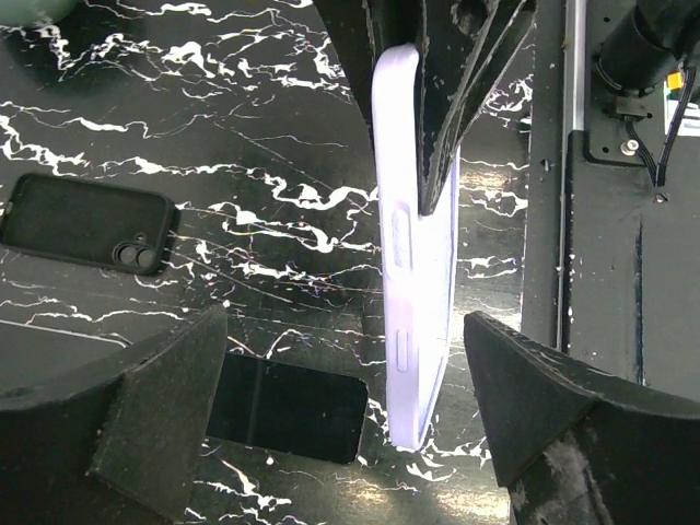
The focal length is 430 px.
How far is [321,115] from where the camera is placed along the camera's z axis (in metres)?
0.410

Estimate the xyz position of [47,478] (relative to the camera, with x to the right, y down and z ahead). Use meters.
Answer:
(-0.044, 0.031, 0.061)

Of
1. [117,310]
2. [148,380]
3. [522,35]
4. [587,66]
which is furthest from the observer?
[587,66]

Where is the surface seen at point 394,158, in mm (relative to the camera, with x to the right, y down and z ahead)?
(12, -31, 120)

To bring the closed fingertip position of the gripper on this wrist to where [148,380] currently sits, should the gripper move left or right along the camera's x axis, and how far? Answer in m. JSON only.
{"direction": "left", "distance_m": 0.041}

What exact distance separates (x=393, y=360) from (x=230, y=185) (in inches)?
11.76

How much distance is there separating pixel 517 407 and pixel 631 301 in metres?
0.335

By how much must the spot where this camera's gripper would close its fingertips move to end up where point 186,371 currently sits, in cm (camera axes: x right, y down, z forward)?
(-4.1, 0.8, -3.9)

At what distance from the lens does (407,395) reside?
0.156 m

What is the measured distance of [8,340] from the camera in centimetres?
36.4

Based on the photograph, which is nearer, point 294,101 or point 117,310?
point 117,310

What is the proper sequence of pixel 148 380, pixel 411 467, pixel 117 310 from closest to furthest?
pixel 148 380
pixel 411 467
pixel 117 310

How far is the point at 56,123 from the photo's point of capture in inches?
16.30

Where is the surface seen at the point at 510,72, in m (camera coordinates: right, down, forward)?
(0.156, -0.191, 0.417)

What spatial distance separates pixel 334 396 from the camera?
13.80 inches

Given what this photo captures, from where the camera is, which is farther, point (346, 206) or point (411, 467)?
point (346, 206)

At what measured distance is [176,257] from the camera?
38.4 cm

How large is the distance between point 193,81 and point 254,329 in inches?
10.03

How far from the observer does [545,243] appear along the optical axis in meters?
0.389

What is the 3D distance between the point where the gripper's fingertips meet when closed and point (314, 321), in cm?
22.5

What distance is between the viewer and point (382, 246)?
134 millimetres

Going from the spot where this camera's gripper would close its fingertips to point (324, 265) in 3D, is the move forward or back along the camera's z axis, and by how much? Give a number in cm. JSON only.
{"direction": "forward", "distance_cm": 23.1}

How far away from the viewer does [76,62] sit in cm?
42.8

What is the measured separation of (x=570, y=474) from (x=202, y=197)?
0.379m

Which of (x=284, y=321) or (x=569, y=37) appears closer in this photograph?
(x=284, y=321)

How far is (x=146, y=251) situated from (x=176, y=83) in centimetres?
17.2

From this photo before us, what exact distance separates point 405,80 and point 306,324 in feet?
0.924
